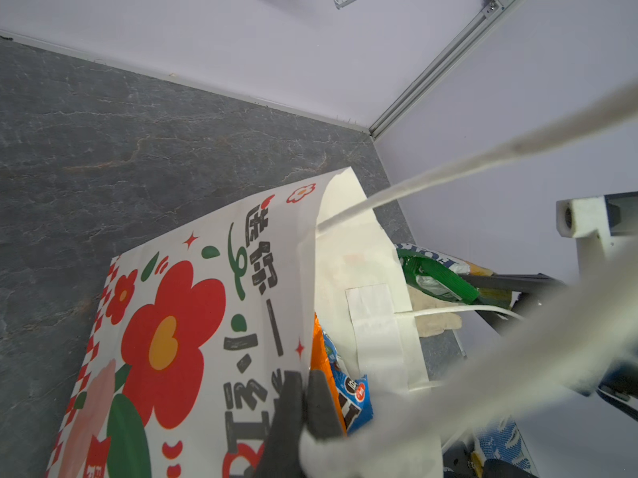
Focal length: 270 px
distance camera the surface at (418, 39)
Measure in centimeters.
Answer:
approx. 63.4 cm
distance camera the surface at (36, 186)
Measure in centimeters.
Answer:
approx. 29.5 cm
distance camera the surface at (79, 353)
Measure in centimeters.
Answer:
approx. 26.4 cm
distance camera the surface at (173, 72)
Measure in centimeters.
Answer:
approx. 47.7 cm
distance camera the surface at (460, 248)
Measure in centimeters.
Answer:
approx. 71.2 cm
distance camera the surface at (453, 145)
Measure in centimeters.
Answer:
approx. 71.3 cm
